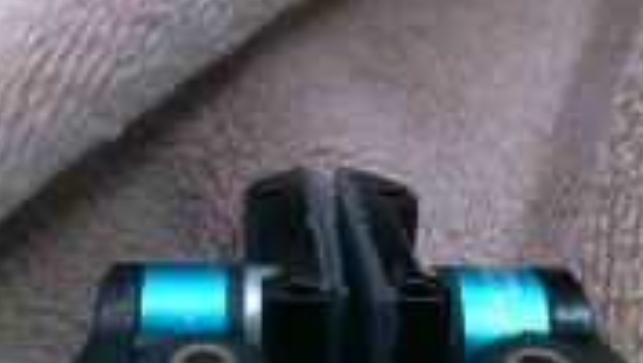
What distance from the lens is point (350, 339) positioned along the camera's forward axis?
0.281 ft

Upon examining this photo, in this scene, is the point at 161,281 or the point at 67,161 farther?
the point at 67,161

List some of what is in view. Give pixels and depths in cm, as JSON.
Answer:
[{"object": "towel", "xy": [23, 38], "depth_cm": 10.3}]

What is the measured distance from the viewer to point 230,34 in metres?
0.126

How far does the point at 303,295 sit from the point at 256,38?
74mm

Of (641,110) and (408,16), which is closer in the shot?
(641,110)

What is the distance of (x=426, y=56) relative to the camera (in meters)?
0.151

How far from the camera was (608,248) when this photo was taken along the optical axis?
0.109 metres

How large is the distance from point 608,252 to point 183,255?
2.34 inches

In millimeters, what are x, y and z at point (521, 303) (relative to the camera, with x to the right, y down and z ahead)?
(20, 12, 81)

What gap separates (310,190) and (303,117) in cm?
3.7

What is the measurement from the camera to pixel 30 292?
0.109 meters

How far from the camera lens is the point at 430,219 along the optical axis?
4.84 inches

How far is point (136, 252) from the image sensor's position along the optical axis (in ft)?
0.380

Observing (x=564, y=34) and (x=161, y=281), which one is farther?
(x=564, y=34)

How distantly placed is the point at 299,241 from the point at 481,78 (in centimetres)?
7.5

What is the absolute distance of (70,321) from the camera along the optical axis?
0.103m

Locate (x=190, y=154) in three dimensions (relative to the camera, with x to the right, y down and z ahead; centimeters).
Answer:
(-2.1, -0.4, 12.7)
